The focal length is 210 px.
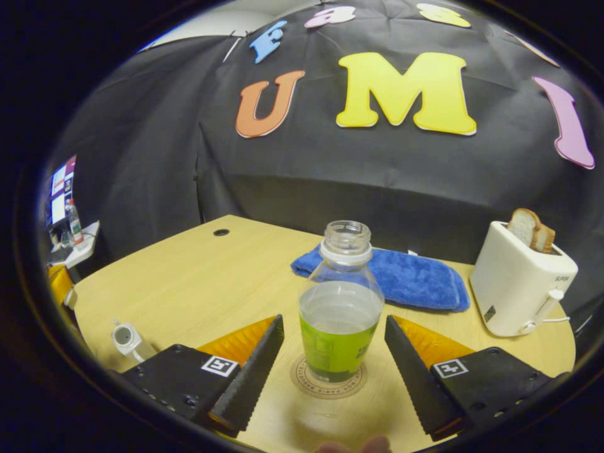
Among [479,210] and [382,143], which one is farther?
[382,143]

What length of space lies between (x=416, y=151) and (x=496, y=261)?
0.334 meters

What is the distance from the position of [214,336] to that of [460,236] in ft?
1.866

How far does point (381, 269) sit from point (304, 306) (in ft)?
0.989

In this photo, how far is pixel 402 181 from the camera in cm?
43.0

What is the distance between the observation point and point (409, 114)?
0.370 m

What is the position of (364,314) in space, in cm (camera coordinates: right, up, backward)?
(3.6, -6.1, -10.6)

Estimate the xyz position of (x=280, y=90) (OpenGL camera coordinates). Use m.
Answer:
(-0.116, 0.592, -0.605)

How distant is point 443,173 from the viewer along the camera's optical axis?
1.179 feet

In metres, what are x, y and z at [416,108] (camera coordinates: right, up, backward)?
(0.262, 0.342, -0.353)

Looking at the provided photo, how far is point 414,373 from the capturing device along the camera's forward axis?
2.39 inches

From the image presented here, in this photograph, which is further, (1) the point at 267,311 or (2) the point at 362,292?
(1) the point at 267,311

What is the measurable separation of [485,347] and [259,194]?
2.777 feet

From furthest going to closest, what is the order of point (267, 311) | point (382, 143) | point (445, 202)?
point (382, 143) > point (445, 202) > point (267, 311)

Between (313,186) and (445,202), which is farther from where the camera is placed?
(313,186)

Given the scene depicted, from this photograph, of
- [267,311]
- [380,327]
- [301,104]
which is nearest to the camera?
[380,327]

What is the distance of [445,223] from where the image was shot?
0.388 meters

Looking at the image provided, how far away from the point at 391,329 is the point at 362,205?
0.446 meters

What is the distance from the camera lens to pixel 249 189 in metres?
0.814

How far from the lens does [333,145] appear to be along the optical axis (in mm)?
527

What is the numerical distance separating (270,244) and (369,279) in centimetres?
50.5

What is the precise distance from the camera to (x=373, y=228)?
52.0 cm

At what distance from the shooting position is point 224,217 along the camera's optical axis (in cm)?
93.9
